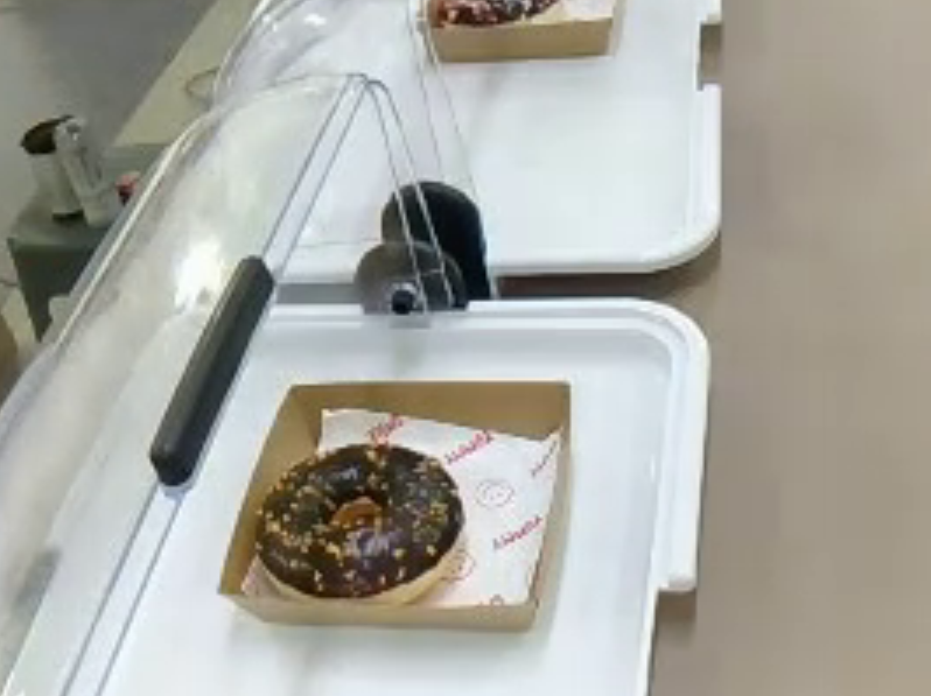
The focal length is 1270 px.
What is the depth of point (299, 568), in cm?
53.7
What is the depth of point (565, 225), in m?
0.724
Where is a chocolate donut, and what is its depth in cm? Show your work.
Location: (365, 519)
Edges: (261, 517), (460, 529)
Size in the image = √((460 − 261)² + (529 − 517)²) = 199 px
Actual size ≈ 9.0 cm
Distance from the camera = focal length × actual size ÷ size in the image = 1270 × 9.0 ÷ 199 = 57.4 cm
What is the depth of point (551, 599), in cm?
54.0
